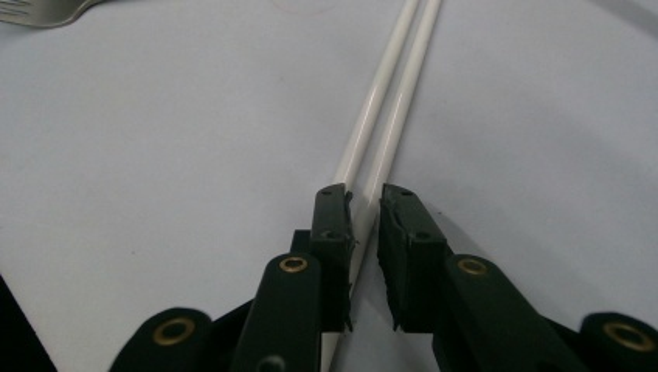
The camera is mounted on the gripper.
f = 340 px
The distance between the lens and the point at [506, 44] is 12.7 cm.
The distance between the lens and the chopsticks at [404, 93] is 12.6 cm.
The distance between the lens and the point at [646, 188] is 10.6 cm.
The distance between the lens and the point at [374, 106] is 12.5 cm.
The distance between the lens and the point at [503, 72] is 12.4 cm.
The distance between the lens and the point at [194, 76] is 13.9 cm.
